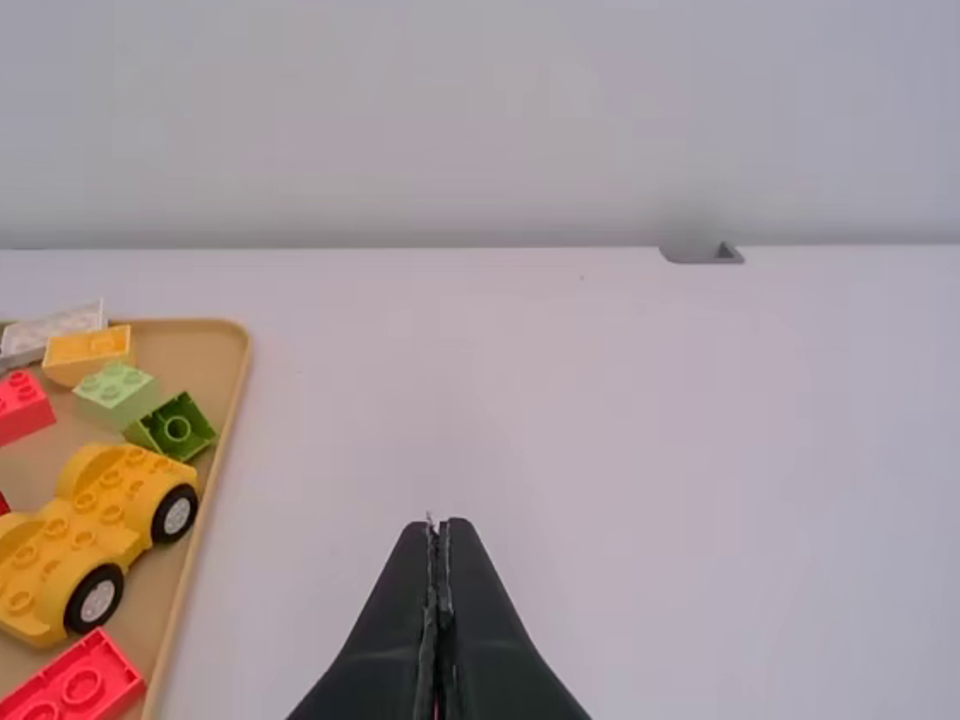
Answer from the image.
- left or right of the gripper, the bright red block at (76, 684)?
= left
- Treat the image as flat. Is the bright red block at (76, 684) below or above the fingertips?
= below
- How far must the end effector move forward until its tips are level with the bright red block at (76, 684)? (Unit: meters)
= 0.091
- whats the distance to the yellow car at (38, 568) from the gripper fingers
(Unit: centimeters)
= 25.2
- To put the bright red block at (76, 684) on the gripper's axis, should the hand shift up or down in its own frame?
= down
